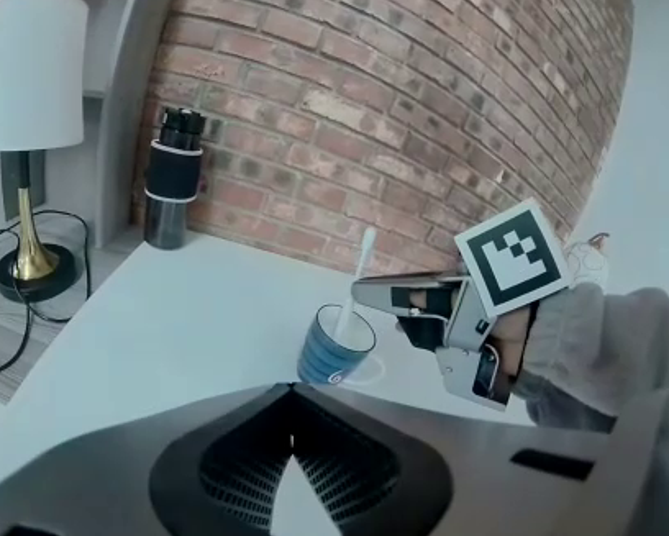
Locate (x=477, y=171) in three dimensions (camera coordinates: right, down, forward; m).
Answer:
(0.367, -0.240, 0.578)

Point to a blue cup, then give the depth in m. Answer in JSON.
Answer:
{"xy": [336, 348], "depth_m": 0.248}

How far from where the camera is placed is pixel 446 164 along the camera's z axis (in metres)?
0.550

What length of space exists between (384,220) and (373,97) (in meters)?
0.271

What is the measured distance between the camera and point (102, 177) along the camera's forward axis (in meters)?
0.277

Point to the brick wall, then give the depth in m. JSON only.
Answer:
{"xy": [422, 63], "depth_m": 0.423}

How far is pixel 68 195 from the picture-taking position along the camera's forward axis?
32.4 centimetres

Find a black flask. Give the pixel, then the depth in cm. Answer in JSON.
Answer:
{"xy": [171, 176], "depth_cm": 32.4}

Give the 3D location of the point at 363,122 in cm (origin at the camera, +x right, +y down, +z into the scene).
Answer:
(6.5, -29.3, 46.3)

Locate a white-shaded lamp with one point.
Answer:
(27, 97)

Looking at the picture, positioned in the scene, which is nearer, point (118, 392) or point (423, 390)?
point (118, 392)

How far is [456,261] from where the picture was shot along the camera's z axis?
709 mm

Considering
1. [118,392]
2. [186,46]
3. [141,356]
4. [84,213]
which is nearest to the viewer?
[118,392]

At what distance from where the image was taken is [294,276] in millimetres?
523

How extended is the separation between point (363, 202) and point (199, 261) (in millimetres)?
370

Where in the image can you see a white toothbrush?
(359, 269)

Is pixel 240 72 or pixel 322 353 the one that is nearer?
pixel 322 353

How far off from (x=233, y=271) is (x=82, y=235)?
31.6 cm

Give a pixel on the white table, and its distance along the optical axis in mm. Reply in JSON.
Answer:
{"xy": [177, 317], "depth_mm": 291}

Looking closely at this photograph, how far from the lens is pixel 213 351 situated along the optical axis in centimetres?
27.9

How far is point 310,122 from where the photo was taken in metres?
0.441

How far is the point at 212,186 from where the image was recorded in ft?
1.489

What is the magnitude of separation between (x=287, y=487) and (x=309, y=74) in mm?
612
